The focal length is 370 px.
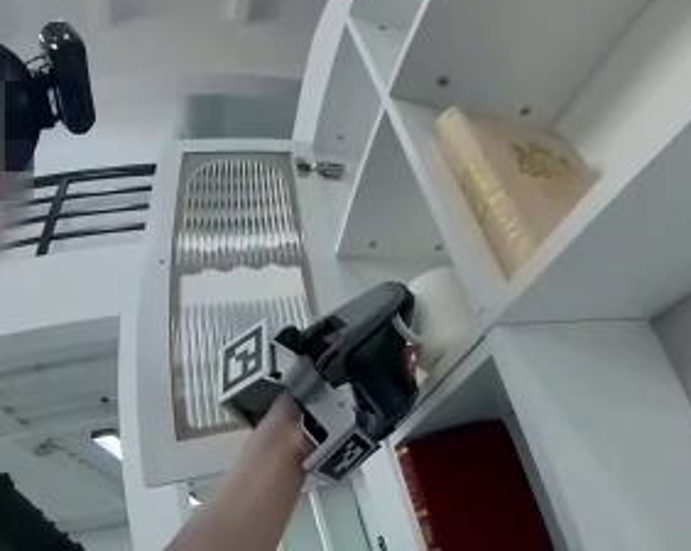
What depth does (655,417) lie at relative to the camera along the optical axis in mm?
220

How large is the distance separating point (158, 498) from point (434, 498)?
1.388 meters

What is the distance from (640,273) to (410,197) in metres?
0.384

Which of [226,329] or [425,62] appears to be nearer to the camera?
[425,62]

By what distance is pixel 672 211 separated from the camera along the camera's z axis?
0.168 meters

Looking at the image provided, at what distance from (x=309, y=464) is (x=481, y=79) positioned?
454mm

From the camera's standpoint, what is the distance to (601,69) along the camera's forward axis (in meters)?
0.400

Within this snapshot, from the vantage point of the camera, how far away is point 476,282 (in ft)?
0.896

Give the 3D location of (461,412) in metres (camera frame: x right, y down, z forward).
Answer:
(0.123, 0.148, 0.371)

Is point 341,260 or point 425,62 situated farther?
point 341,260

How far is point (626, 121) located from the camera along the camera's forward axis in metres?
0.365

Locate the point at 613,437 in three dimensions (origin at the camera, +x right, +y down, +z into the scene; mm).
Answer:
(191, 110, 201)

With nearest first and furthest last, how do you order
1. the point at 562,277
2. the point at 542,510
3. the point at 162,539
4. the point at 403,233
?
1. the point at 562,277
2. the point at 542,510
3. the point at 403,233
4. the point at 162,539

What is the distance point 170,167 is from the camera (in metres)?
0.724

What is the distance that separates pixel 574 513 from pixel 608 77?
504 mm

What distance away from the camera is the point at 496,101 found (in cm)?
45.2

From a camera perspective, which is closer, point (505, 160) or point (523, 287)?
point (523, 287)

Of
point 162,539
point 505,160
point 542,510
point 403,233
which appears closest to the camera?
point 505,160

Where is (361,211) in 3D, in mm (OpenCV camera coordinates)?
(22, -95, 582)

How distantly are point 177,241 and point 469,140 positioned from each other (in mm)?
469

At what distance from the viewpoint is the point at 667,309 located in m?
0.295

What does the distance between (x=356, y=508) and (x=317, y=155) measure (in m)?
6.631

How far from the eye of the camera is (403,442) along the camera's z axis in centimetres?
40.8
